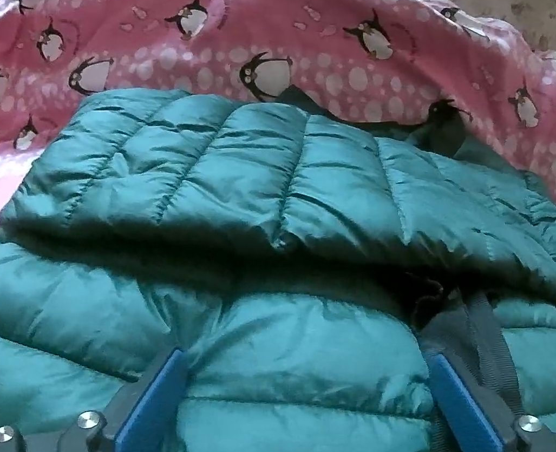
The point at 256,308 is more remote from the camera than the point at 41,425 by 4.7 cm.
A straight line from the point at 396,158 to the point at 155,290 would be 15.9 cm long.
The distance between the lens and the point at 263,141 is 17.8 cm.
The point at 396,158 is at a depth of 19.9 cm.
The range from the camera to the point at 155,290 is 11.7 cm.
The estimated depth of the point at 331,237 from the camera is 13.0 cm.
The direct distance between the point at 331,237 and the point at 263,141 works out to 7.6 cm.
By my estimate, the point at 76,280 is 11.0 cm from the camera.
